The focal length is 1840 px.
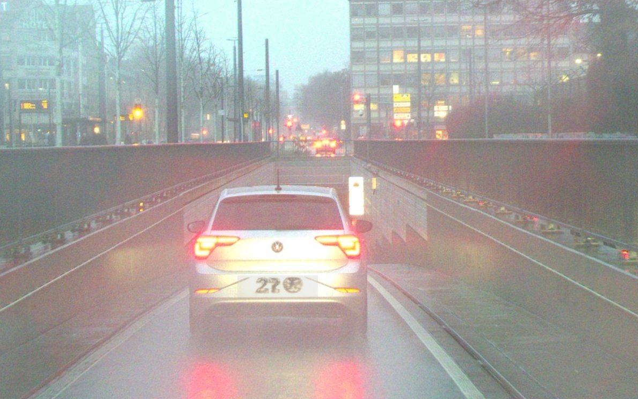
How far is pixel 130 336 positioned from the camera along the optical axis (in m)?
17.0

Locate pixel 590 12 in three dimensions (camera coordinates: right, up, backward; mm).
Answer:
(10028, 6871, -67710)

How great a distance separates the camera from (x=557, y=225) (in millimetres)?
20045

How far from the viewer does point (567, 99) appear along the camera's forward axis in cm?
7151

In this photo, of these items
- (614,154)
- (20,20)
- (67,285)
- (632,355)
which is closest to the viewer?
(632,355)

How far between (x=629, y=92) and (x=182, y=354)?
41.1 m

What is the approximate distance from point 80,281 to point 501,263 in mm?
7884

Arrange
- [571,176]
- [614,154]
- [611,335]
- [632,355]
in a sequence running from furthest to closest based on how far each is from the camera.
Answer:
[571,176], [614,154], [611,335], [632,355]

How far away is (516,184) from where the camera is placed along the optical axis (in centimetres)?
2497

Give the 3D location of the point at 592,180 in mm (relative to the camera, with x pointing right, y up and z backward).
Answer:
(2616, 177, -17588)

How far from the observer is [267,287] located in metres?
16.4

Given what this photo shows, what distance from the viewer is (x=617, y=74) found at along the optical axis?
192ft

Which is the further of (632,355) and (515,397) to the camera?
(632,355)

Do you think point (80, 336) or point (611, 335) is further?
point (80, 336)

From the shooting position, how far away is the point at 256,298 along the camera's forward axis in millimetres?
16451

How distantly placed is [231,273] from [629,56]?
44.0m

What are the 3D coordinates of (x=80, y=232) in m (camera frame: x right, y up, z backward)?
(-2.54, -0.35, -19.64)

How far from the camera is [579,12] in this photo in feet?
221

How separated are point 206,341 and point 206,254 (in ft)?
2.53

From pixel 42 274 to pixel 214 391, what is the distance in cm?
184

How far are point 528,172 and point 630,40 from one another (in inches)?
1459

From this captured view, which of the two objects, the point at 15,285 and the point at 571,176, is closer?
the point at 15,285

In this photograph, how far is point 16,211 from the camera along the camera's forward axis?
16.2 m
